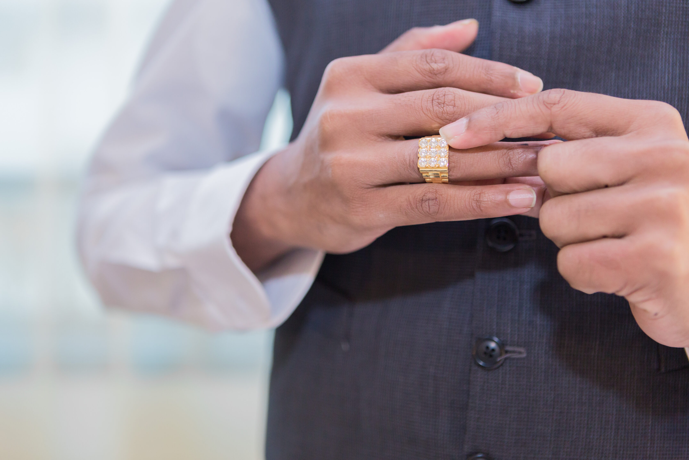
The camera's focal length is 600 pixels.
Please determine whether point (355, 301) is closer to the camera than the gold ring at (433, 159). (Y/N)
N
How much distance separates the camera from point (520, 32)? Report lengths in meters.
Approximately 0.313 m.
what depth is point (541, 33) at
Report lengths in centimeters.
31.2 cm.
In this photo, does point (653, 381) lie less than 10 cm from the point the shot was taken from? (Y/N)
N
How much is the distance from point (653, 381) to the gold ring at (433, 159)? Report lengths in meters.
Just about 0.161 m.
